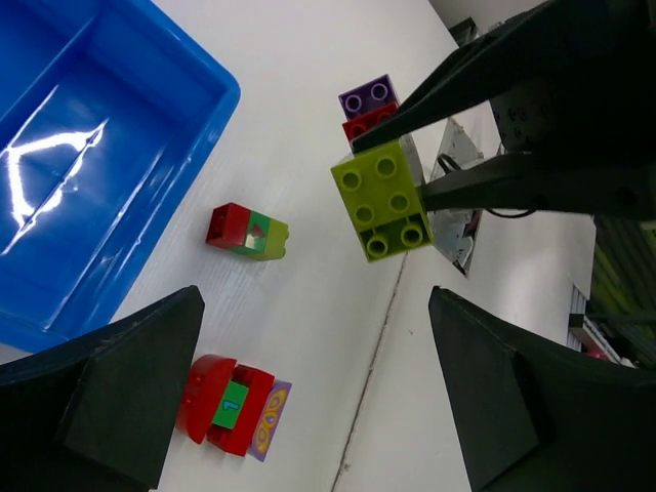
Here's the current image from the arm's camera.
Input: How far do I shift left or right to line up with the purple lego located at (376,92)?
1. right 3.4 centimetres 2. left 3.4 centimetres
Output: 1.
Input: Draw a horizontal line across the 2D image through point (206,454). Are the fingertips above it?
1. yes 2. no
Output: 1.
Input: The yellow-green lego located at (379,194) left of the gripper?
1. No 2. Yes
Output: 1.
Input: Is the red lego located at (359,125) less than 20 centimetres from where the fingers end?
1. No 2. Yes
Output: 2.
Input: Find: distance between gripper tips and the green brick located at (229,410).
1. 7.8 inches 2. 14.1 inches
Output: 1.
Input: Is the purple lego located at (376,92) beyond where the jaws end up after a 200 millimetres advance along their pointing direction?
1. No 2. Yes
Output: 1.
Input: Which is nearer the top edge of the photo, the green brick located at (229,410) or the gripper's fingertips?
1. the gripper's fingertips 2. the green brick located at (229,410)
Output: 1.
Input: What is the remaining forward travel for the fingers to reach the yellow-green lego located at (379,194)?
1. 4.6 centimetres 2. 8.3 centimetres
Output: 1.
